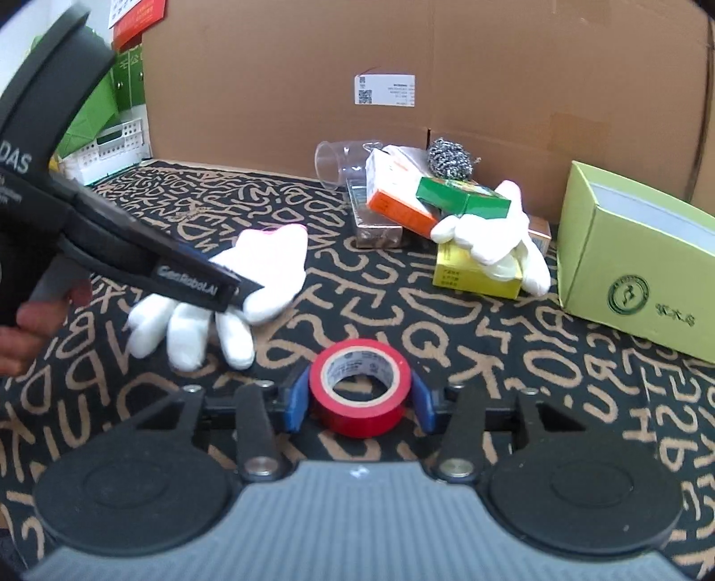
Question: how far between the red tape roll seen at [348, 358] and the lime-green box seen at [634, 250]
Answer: 19.5 centimeters

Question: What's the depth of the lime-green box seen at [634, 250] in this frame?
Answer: 16.2 centimeters

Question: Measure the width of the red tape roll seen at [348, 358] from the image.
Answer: 3.8 centimeters

